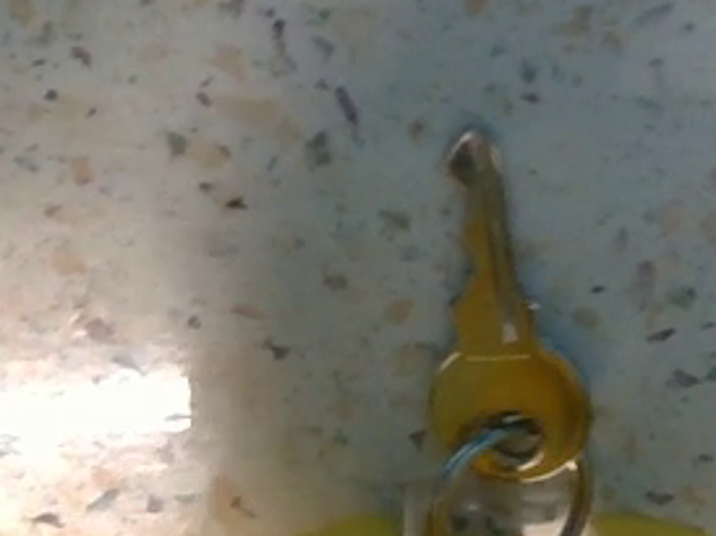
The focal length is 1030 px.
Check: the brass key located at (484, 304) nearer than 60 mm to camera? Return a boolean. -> false
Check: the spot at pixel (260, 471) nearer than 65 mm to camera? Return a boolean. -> false
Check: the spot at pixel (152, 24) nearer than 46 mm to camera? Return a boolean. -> false
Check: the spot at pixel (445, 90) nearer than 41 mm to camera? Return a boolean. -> false
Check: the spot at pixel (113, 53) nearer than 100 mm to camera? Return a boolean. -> true
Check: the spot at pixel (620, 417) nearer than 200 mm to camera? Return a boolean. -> true
